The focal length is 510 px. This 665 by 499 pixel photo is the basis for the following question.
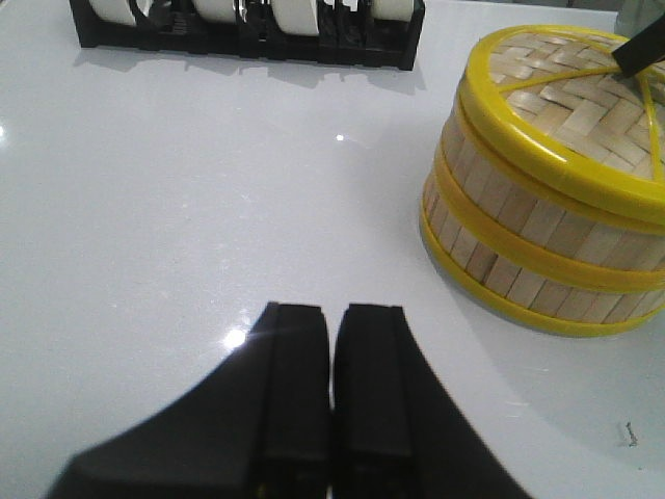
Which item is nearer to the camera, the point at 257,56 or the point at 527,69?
the point at 527,69

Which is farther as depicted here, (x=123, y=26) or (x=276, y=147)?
(x=123, y=26)

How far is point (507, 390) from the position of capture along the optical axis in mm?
350

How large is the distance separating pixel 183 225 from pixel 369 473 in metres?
0.382

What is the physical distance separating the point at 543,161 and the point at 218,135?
1.070 feet

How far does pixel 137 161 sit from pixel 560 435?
40.9cm

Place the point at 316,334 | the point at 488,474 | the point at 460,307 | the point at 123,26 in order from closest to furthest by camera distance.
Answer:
the point at 488,474 → the point at 316,334 → the point at 460,307 → the point at 123,26

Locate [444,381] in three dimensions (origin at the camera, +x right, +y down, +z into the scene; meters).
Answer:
(0.076, 0.106, 0.349)

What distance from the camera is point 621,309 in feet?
1.198

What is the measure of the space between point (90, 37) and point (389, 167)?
15.22 inches

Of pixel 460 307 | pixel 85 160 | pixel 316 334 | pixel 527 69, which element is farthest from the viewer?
pixel 85 160

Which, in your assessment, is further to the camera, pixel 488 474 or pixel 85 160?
pixel 85 160

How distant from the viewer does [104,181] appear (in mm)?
453

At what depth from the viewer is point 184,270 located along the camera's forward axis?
0.393 m

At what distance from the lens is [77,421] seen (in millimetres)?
306

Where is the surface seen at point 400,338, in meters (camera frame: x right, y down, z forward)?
(0.013, 0.022, 0.100)

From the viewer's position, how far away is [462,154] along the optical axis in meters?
0.367

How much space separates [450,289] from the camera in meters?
0.407

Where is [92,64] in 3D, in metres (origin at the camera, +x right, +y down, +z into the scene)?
(-0.273, -0.183, 0.584)

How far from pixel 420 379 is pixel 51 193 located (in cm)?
43.6

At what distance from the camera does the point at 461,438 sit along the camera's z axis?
73mm

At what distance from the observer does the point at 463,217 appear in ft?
1.245

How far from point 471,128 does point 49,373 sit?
319 millimetres
